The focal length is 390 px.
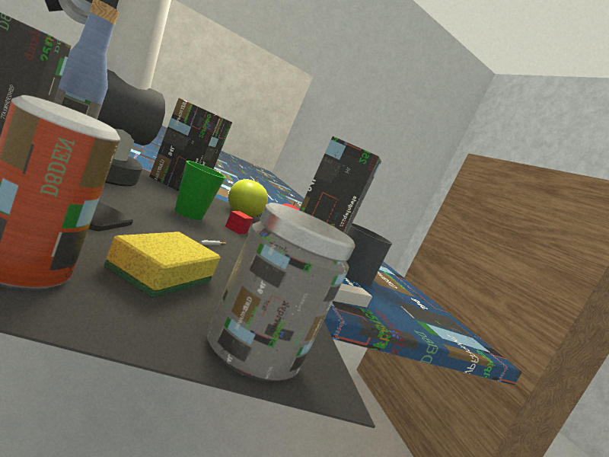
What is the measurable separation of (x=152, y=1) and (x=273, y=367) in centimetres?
58.5

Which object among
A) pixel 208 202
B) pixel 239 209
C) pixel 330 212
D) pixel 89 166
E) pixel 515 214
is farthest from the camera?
pixel 515 214

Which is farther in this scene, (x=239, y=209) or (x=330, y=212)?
(x=239, y=209)

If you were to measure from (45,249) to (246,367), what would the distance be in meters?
0.16

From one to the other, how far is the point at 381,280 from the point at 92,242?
56.0cm

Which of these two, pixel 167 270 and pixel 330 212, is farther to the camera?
pixel 330 212

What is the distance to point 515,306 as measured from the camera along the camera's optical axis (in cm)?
152.0

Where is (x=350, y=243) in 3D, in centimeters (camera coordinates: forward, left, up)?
(28.7, -3.4, -1.1)

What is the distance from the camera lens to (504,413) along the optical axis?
4.666 feet

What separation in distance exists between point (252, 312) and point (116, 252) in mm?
151

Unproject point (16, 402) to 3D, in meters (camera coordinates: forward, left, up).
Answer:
(1.134, 0.835, -0.504)

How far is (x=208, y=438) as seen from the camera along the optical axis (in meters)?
1.31

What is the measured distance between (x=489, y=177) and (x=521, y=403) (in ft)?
3.22

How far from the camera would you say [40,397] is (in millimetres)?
1183

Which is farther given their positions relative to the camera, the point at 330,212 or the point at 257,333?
the point at 330,212

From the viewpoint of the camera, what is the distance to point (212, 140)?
0.74 metres

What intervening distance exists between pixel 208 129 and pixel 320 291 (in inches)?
21.58

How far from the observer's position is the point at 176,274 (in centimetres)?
35.0

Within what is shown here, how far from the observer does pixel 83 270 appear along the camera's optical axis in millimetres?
329

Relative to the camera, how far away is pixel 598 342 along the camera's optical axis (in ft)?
4.57

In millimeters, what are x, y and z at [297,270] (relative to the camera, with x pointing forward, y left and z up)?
(266, 5, -29)

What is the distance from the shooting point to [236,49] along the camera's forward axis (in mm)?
2048

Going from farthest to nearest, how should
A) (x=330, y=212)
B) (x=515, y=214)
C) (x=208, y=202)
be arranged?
(x=515, y=214), (x=208, y=202), (x=330, y=212)
